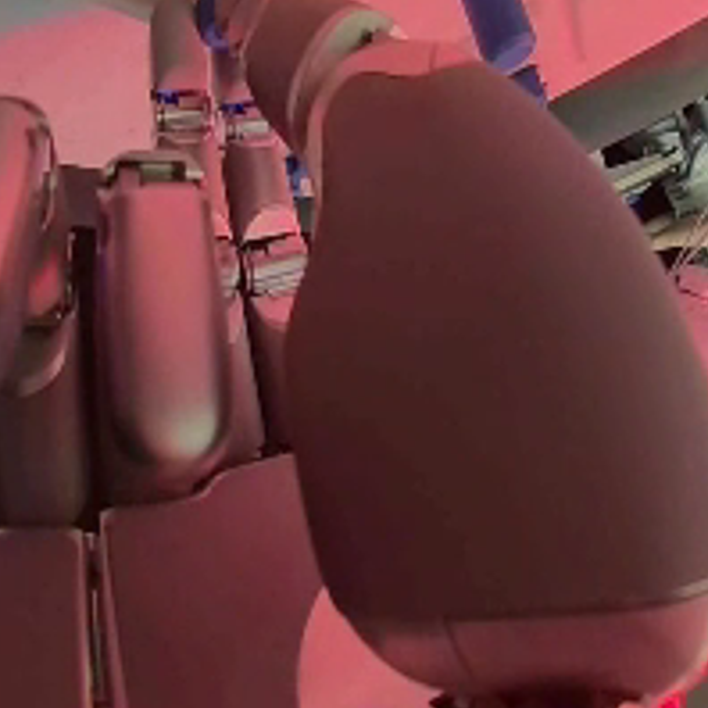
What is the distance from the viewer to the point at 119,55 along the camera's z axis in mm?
142

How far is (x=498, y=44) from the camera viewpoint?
0.361ft

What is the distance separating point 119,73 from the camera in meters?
0.153

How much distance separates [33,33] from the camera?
0.384 ft

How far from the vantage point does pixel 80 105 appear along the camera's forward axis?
0.163 m

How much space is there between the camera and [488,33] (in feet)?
0.364
